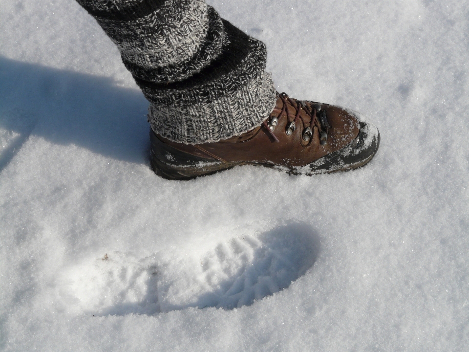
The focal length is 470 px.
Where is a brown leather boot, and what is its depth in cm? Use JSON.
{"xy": [277, 143], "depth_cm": 55.3}
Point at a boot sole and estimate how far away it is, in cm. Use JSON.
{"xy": [206, 166], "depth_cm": 56.5}
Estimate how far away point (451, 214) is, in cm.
56.2
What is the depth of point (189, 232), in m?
0.569
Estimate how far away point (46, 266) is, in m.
0.550
